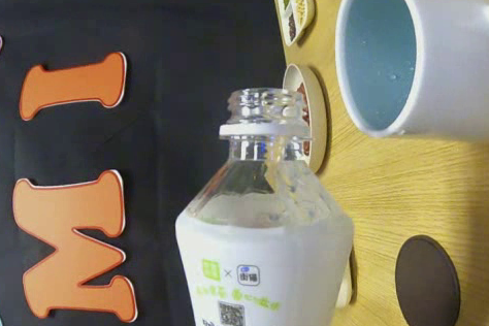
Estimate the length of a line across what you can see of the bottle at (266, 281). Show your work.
Actual span ≈ 5.2 cm
Edges: (190, 293), (349, 269)
Span in pixels = sqrt((349 - 190)^2 + (293 - 269)^2) = 161 px
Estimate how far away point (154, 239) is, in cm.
66.9
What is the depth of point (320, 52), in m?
0.499
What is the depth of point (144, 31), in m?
0.698
